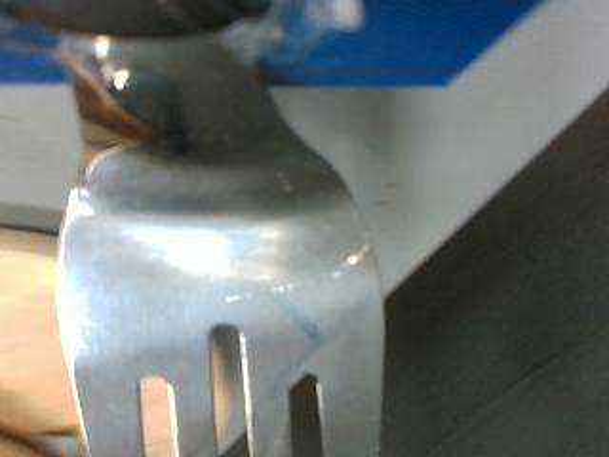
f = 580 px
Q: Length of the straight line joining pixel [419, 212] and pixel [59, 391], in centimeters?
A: ~10.1 cm
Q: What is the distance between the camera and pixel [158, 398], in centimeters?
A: About 15.2 cm.
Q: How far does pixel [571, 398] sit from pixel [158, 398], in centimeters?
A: They're about 20.2 cm apart.
